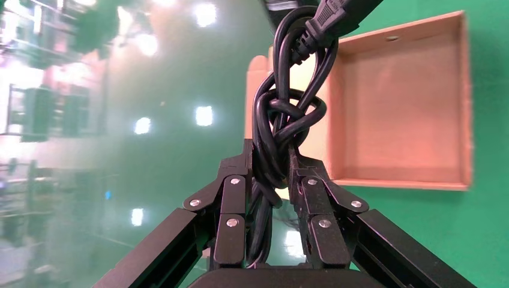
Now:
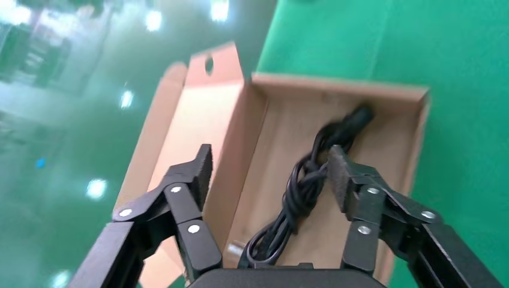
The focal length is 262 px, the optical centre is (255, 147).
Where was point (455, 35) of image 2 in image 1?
out of view
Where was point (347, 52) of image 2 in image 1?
[391, 3]
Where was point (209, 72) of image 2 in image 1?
hidden
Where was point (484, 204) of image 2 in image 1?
out of view
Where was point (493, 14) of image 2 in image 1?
out of view
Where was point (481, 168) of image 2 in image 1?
out of view
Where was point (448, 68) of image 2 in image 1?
out of view
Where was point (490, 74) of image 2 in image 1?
out of view
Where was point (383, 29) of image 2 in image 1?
out of view
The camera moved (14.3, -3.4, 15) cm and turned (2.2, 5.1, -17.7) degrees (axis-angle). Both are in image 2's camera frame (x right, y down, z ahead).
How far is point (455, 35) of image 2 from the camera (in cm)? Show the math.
Match in image 1: out of view, so can't triangulate
Depth by eye ~ 28.4 cm
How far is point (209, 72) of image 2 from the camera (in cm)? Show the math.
Match in image 1: hidden, so can't triangulate
Depth by eye ~ 39.8 cm
